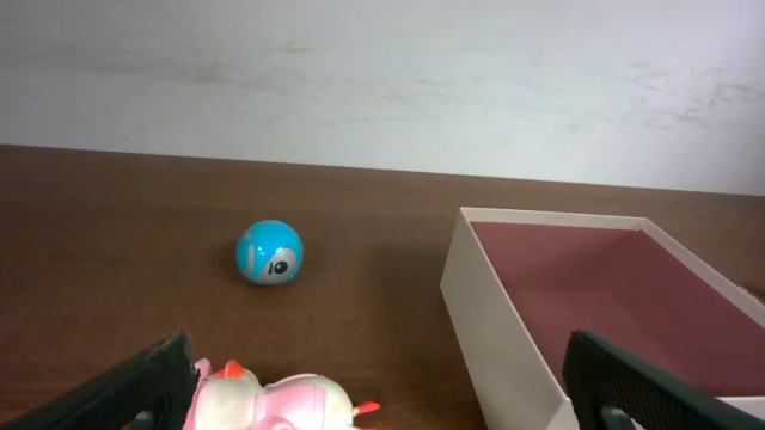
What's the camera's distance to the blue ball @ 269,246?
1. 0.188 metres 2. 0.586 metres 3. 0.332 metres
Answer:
3
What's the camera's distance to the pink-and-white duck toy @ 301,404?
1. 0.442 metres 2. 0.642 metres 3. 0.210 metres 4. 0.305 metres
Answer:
3
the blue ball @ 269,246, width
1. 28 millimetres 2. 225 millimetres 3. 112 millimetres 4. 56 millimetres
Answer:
4
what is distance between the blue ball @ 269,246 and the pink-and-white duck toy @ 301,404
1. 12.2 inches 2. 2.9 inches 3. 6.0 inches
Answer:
3
